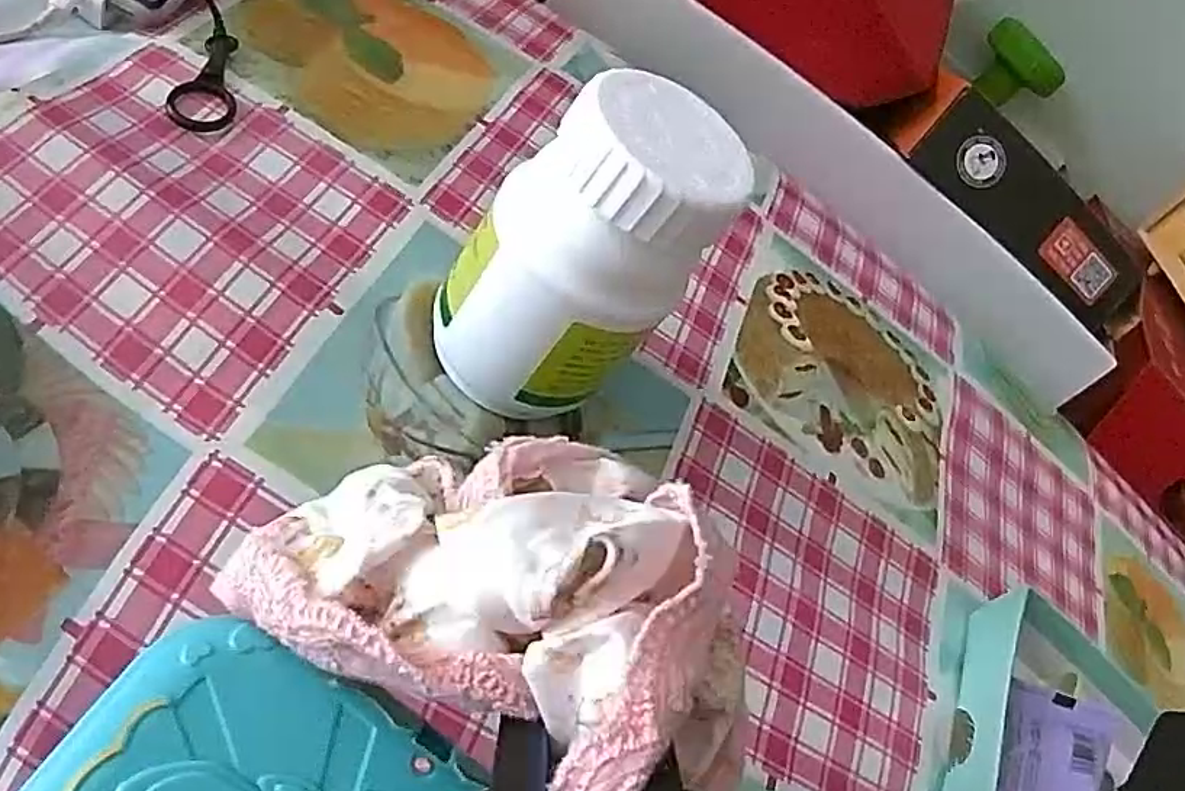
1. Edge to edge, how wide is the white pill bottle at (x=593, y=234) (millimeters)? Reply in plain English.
Edge to edge, the white pill bottle at (x=593, y=234) spans 56 mm.
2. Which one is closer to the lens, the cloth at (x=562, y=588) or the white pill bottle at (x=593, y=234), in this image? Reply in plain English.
For the cloth at (x=562, y=588) versus the white pill bottle at (x=593, y=234), closer to the camera is the cloth.
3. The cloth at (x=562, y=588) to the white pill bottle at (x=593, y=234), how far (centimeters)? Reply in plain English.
The segment joining the cloth at (x=562, y=588) and the white pill bottle at (x=593, y=234) has a length of 12.0 cm.
